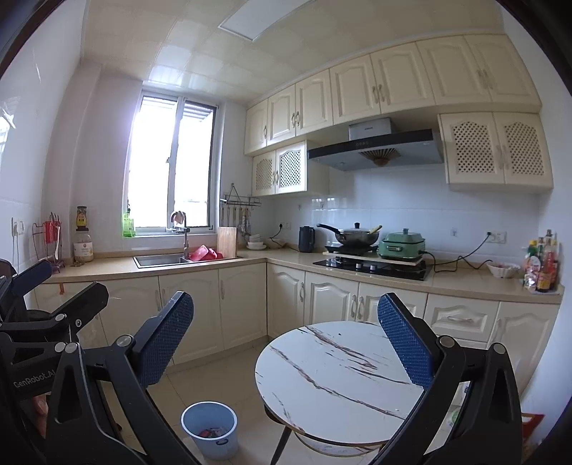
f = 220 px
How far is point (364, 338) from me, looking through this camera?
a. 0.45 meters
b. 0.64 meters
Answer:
b.
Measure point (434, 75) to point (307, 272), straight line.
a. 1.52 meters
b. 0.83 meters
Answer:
a.
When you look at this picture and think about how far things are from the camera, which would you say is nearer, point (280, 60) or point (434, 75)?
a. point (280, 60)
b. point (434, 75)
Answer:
b.
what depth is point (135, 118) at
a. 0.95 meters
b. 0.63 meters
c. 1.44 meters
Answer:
c.
